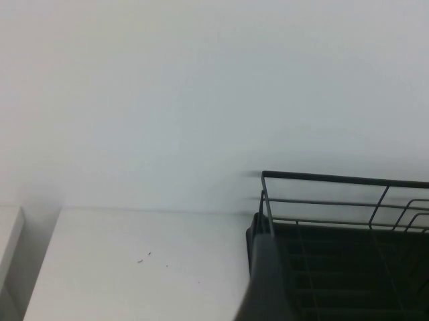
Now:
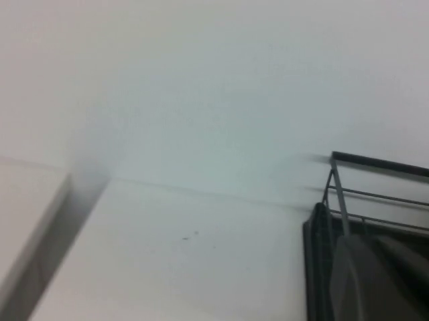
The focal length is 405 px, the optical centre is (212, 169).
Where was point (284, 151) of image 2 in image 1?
[222, 172]
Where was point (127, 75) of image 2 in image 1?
[64, 120]
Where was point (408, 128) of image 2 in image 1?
[327, 146]
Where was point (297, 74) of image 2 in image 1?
[224, 110]
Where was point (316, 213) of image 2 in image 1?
[255, 222]
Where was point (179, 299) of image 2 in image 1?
out of view
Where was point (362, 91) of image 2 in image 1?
[283, 120]
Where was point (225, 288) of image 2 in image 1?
[177, 306]
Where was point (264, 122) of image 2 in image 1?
[200, 150]
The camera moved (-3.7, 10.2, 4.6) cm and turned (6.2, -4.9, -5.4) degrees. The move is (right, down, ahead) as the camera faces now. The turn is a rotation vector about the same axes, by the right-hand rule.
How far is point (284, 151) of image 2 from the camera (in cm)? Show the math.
Same point in image 1: (222, 172)
Lens distortion: small
With the camera's turn undone = (222, 172) rotated by (-6.2, 4.9, 5.4) degrees = (255, 219)
Parallax in y = 219 − 151 = 68 px
Pixels from centre = 219 − 169 = 50 px
Depth = (focal length × move down − pixels from centre × move ahead) ÷ parallax = (405 × 10.2 − 50 × 4.6) ÷ 68 = (4131 − 230) ÷ 68 = 3901 ÷ 68 = 57.4 cm
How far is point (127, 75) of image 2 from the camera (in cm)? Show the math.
Same point in image 1: (64, 120)
Lens distortion: small
With the camera's turn undone = (64, 120) rotated by (-6.2, 4.9, 5.4) degrees = (106, 153)
Parallax in y = 153 − 75 = 78 px
Pixels from centre = 153 − 169 = -16 px
Depth = (focal length × move down − pixels from centre × move ahead) ÷ parallax = (405 × 10.2 − (-16) × 4.6) ÷ 78 = (4131 − (-73.6)) ÷ 78 = 4204.6 ÷ 78 = 53.9 cm
